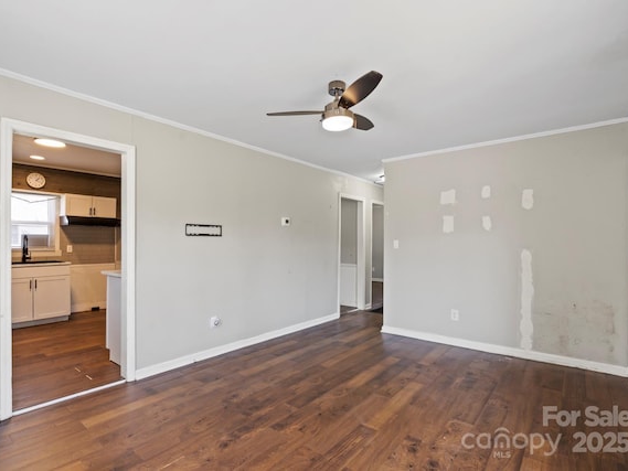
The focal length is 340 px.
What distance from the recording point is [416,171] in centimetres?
466

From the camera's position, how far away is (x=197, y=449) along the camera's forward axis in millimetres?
2126

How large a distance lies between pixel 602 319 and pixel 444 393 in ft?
6.23

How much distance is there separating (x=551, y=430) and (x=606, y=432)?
0.37 meters

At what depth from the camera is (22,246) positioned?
5269 mm

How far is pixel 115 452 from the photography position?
206 centimetres

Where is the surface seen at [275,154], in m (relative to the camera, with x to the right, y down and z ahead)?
(-0.53, -1.09, 4.57)

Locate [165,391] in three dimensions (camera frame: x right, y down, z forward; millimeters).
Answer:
(-1295, 1350, 2908)

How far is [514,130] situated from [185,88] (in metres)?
3.32

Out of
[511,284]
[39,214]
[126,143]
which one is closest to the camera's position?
[126,143]

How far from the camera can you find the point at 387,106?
9.81 feet

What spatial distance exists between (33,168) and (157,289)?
395 cm

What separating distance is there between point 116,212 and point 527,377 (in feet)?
22.1

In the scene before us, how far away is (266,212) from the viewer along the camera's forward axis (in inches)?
176

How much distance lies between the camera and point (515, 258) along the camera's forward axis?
3.92m

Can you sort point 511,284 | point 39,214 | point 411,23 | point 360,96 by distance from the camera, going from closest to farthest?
point 411,23 < point 360,96 < point 511,284 < point 39,214

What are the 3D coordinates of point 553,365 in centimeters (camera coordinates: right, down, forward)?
(252, 137, 366)

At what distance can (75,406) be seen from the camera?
260 cm

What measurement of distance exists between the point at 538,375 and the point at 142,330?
384cm

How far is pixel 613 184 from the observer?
11.3 feet

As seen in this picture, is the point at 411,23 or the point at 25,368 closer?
the point at 411,23

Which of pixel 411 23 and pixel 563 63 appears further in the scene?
pixel 563 63
